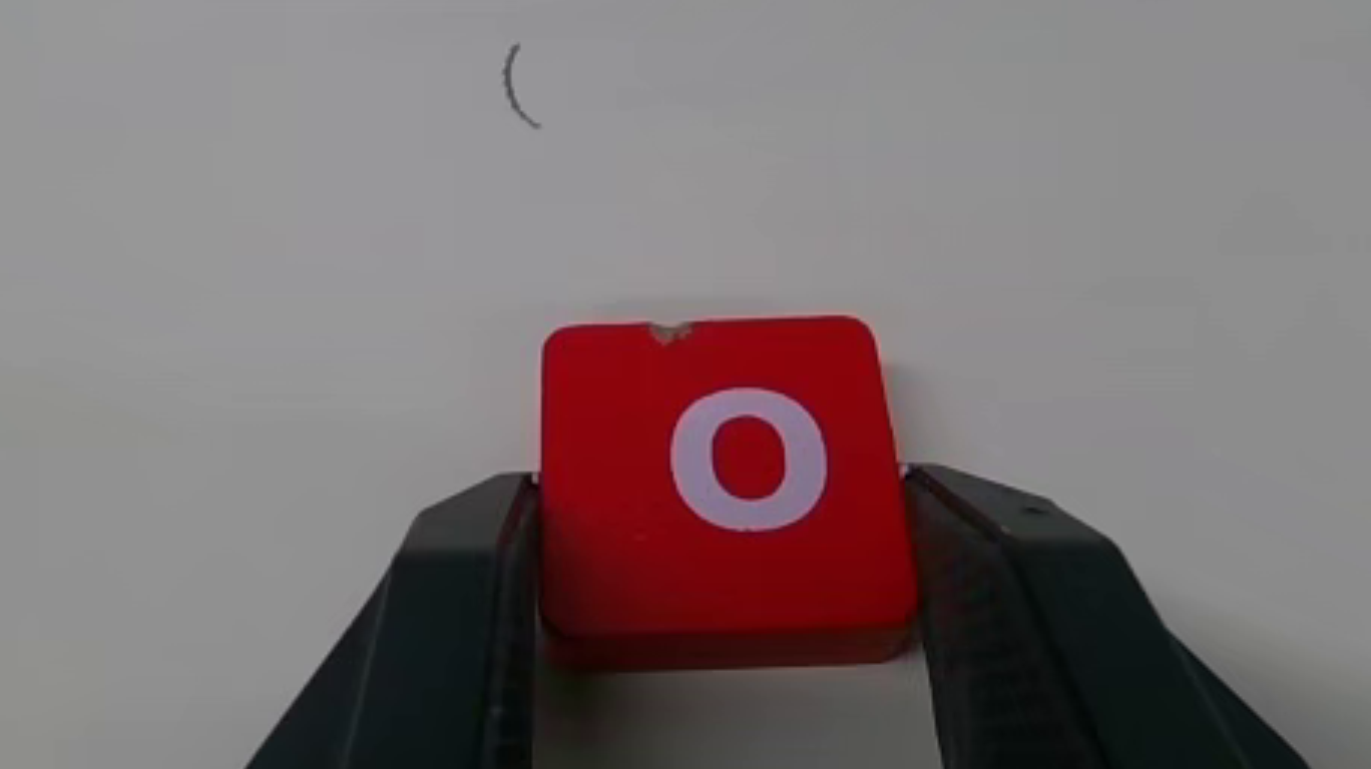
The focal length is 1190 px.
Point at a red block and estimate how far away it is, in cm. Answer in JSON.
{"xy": [726, 527], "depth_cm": 9.7}
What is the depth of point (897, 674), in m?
0.11
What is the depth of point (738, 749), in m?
0.11
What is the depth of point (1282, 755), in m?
0.06
